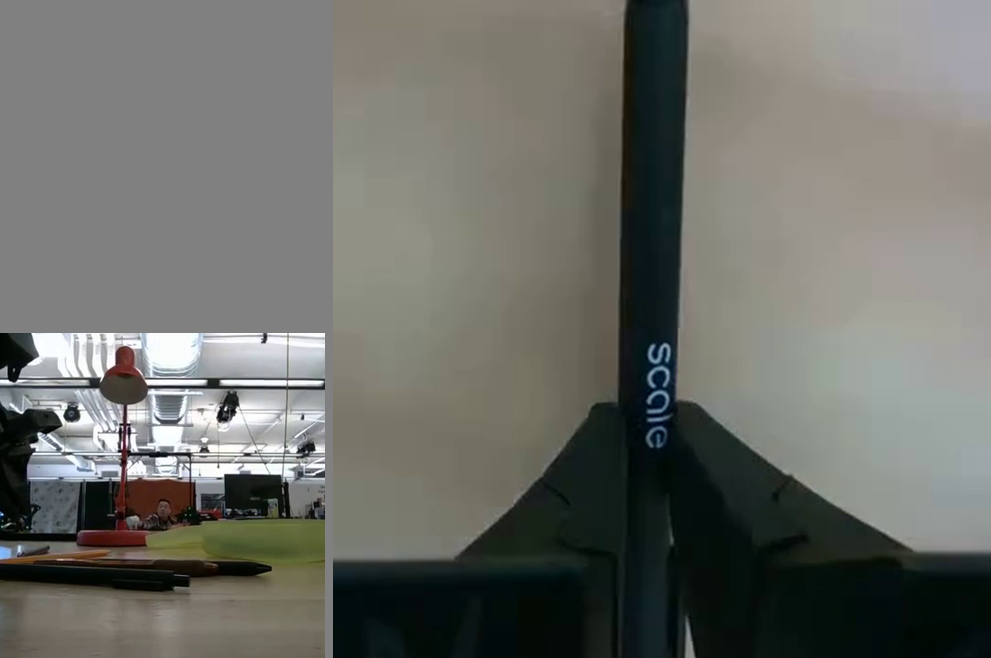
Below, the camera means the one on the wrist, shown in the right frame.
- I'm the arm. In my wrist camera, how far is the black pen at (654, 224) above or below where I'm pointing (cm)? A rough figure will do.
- 4 cm up
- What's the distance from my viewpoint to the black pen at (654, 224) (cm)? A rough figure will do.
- Approx. 10 cm
